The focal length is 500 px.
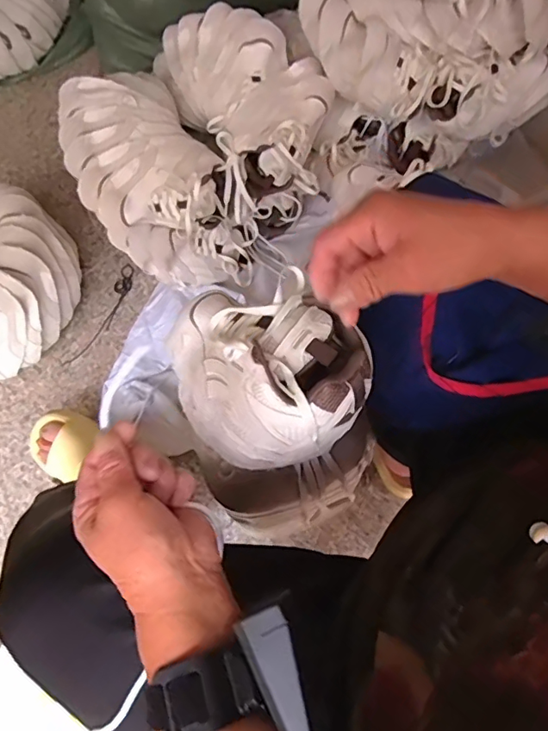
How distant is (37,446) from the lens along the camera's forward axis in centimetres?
78.9

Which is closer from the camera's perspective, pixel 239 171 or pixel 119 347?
pixel 239 171

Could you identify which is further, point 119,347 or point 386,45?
point 119,347

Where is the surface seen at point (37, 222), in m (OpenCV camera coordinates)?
(-0.402, -0.242, 0.855)

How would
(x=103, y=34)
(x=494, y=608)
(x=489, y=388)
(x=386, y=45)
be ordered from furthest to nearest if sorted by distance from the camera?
(x=103, y=34), (x=386, y=45), (x=489, y=388), (x=494, y=608)

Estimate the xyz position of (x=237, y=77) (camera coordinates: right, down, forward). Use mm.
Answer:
(-60, -470, 820)

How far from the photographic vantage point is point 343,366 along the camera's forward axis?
392 mm

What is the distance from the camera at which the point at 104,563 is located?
30.2cm

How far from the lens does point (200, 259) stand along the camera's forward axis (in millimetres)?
892

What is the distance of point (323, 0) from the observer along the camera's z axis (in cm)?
77.3

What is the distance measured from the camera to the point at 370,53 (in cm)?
75.5

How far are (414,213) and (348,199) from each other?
0.539m

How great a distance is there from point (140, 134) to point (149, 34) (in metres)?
0.396

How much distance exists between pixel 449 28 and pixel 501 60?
0.344 ft

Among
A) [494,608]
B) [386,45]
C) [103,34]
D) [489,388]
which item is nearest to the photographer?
[494,608]

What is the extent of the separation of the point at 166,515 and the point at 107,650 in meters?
0.180

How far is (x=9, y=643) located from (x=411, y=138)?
0.927 meters

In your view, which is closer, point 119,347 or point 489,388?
point 489,388

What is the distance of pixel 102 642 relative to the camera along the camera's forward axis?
410 millimetres

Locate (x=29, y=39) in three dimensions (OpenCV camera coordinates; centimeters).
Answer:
(-56.8, -75.9, 117.0)

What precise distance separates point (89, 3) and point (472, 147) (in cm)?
85.0

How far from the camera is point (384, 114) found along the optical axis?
849mm

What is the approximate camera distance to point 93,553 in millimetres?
306
